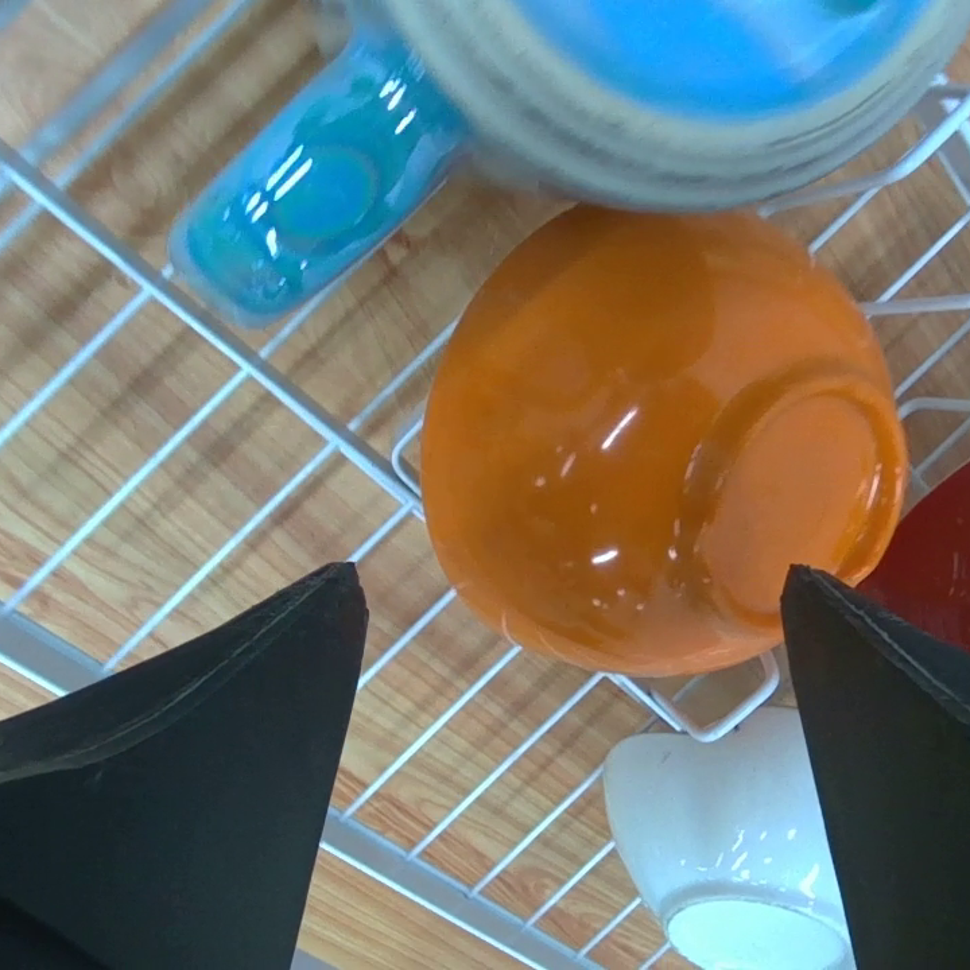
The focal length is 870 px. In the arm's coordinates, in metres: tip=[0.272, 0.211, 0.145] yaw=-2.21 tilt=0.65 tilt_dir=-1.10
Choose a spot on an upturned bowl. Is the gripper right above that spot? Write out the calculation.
Upturned bowl: at (658, 445)
Going straight down, the gripper lands at: (549, 549)
Error right in the image ≈ 0.018 m
Error up in the image ≈ 0.021 m
Image right, in the arm's axes = (cos(yaw), sin(yaw)) = (cos(-2.21), sin(-2.21)) = (-0.597, -0.803)
Image up, in the arm's axes = (-sin(yaw), cos(yaw)) = (0.803, -0.597)
Move = error right × image right + error up × image up = 0.018 × (-0.597, -0.803) + 0.021 × (0.803, -0.597) = (0.006, -0.027) m
New position = tip + move = (0.272, 0.211) + (0.006, -0.027) = (0.278, 0.184) m
Length of the move = √(0.006² + (-0.027)²) = 0.028 m
Lined up (within 0.02 m)? 0.028 ≥ 0.02, so no
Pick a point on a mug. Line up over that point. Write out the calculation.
Mug: at (679, 81)
Going straight down, the gripper lands at: (549, 549)
Error right in the image ≈ 0.003 m
Error up in the image ≈ 0.075 m
Image right, in the arm's axes = (cos(yaw), sin(yaw)) = (cos(-2.21), sin(-2.21)) = (-0.597, -0.803)
Image up, in the arm's axes = (-sin(yaw), cos(yaw)) = (0.803, -0.597)
Move = error right × image right + error up × image up = 0.003 × (-0.597, -0.803) + 0.075 × (0.803, -0.597) = (0.058, -0.047) m
New position = tip + move = (0.272, 0.211) + (0.058, -0.047) = (0.330, 0.164) m
Length of the move = √(0.058² + (-0.047)²) = 0.075 m
Lined up before moving (within 0.02 m)? 0.075 ≥ 0.02, so no
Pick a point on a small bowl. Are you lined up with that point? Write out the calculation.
Small bowl: at (720, 849)
Going straight down, the gripper lands at: (549, 549)
Error right in the image ≈ 0.047 m
Error up in the image ≈ -0.096 m
Image right, in the arm's axes = (cos(yaw), sin(yaw)) = (cos(-2.21), sin(-2.21)) = (-0.597, -0.803)
Image up, in the arm's axes = (-sin(yaw), cos(yaw)) = (0.803, -0.597)
Move = error right × image right + error up × image up = 0.047 × (-0.597, -0.803) + (-0.096) × (0.803, -0.597) = (-0.105, 0.020) m
New position = tip + move = (0.272, 0.211) + (-0.105, 0.020) = (0.167, 0.231) m
Length of the move = √((-0.105)² + 0.020²) = 0.107 m
Lined up (within 0.02 m)? 0.107 ≥ 0.02, so no
